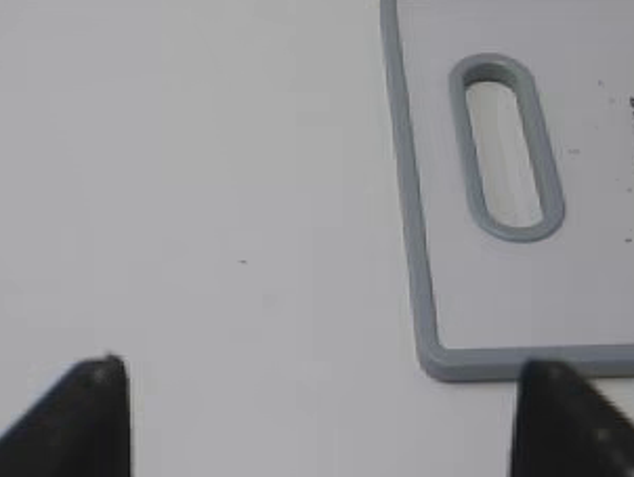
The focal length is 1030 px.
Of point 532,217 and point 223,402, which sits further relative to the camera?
point 532,217

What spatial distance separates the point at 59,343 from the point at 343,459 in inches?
4.81

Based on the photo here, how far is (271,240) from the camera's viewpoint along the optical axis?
0.44m

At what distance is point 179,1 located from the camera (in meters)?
0.54

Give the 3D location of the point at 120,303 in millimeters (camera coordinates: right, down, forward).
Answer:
(-80, 26, 423)

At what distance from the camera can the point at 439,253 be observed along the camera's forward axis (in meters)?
0.43

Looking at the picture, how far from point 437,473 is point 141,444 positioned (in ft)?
0.35

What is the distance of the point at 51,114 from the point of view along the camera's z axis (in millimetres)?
490

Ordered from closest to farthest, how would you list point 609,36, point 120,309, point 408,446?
1. point 408,446
2. point 120,309
3. point 609,36

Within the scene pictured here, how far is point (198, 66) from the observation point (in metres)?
0.51

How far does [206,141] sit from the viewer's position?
0.48m

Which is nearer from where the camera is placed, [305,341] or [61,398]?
[61,398]

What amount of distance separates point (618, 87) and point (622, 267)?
10.6 cm

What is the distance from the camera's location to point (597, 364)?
1.301ft

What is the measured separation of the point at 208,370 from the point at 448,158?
0.14 meters

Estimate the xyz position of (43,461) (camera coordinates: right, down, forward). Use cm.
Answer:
(-2.4, 2.0, 9.3)

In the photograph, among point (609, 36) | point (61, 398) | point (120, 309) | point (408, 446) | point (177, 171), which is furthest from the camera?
point (609, 36)

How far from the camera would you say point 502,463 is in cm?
37.8

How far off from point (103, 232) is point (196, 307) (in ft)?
0.19

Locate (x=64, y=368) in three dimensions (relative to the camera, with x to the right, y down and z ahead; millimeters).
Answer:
(-99, 50, 406)

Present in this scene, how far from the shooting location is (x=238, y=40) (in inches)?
20.43

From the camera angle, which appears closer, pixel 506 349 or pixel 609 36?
pixel 506 349

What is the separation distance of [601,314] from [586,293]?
0.01m
